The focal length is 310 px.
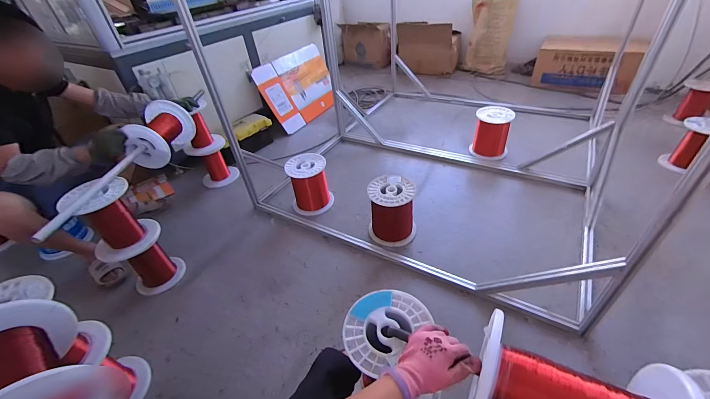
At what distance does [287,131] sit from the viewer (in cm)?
214.3

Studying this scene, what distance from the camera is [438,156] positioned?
1.771m

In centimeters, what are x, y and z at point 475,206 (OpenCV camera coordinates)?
(59.4, 3.6, 150.6)

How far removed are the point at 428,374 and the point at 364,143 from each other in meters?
1.614

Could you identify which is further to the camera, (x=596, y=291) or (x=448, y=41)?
(x=448, y=41)

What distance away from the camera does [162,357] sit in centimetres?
100.9

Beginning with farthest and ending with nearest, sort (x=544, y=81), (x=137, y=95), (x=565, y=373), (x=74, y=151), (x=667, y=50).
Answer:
(x=544, y=81) → (x=667, y=50) → (x=137, y=95) → (x=74, y=151) → (x=565, y=373)

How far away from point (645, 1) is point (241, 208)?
228.1 cm

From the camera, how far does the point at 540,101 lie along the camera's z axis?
7.575 feet

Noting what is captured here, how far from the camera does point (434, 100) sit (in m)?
2.394

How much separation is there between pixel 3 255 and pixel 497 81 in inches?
132.60

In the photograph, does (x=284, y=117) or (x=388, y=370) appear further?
(x=284, y=117)

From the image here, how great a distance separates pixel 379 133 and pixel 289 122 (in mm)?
667

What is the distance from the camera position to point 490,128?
1.664m

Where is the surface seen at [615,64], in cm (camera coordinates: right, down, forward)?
(142.5, -73.5, 166.7)

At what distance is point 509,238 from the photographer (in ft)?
4.317

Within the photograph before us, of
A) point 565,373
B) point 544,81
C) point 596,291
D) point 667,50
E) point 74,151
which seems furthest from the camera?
point 544,81

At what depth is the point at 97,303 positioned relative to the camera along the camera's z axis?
120.4 centimetres

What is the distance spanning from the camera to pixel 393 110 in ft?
7.534

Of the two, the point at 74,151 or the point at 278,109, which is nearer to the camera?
the point at 74,151

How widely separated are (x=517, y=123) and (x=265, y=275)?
6.661ft

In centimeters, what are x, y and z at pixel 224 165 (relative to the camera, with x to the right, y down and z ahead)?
(-76.8, -19.8, 179.7)

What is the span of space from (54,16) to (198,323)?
5.796 ft
